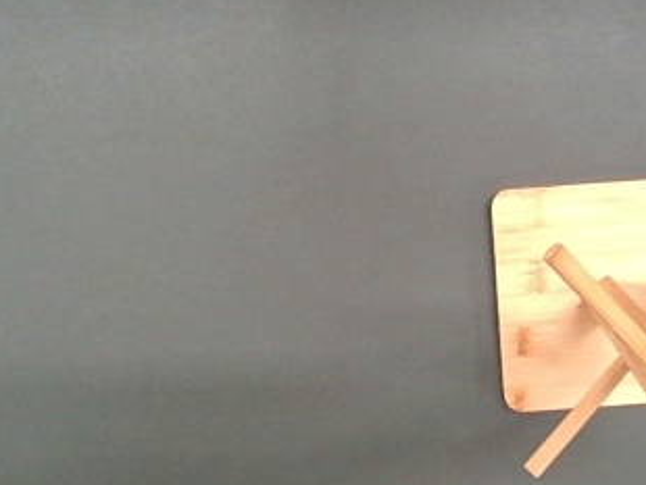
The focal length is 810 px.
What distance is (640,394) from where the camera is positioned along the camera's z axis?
55.2 cm

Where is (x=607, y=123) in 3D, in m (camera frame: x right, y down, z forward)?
(0.196, -0.082, 0.540)

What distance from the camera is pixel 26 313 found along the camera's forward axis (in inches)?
24.75

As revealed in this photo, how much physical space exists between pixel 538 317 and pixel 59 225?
0.350m

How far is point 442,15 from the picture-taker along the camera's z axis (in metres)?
0.552

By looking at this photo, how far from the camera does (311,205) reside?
1.911ft

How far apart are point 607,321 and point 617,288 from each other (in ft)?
0.691

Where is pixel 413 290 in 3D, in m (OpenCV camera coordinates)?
(0.066, 0.035, 0.577)

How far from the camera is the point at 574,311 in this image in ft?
1.801

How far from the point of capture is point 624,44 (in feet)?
1.747

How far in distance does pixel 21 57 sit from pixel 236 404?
28.7cm

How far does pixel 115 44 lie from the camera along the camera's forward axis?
1.948 feet

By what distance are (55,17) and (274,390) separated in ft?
0.987

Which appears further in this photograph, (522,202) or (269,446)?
(269,446)

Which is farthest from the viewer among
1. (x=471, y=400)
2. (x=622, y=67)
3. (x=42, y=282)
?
(x=42, y=282)

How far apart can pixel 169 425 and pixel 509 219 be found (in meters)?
0.295

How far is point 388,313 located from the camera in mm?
582

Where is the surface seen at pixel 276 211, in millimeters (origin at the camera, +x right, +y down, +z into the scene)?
(-31, -21, 587)

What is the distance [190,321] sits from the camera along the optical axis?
0.608 m

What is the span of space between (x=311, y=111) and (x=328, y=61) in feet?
0.118

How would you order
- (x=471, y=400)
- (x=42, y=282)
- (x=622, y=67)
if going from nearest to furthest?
(x=622, y=67)
(x=471, y=400)
(x=42, y=282)

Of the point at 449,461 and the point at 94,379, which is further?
the point at 94,379
